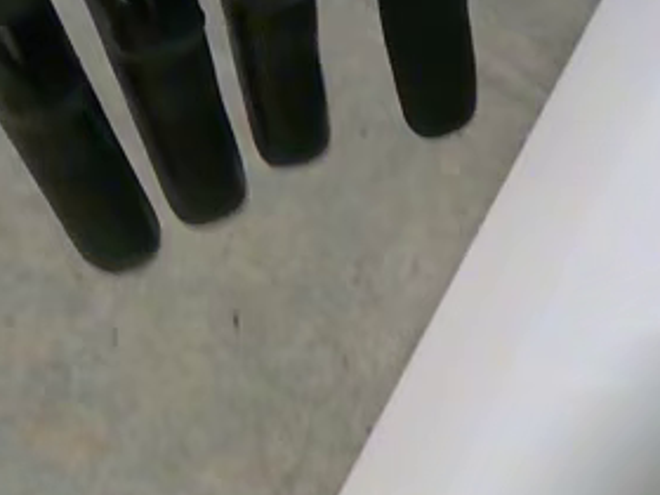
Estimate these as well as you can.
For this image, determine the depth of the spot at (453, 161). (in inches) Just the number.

22.0

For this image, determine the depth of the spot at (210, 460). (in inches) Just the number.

20.3

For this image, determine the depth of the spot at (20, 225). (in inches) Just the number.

20.2

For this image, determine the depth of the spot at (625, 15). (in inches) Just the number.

20.3

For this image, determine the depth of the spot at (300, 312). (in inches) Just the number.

21.0

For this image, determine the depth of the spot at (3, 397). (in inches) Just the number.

19.7

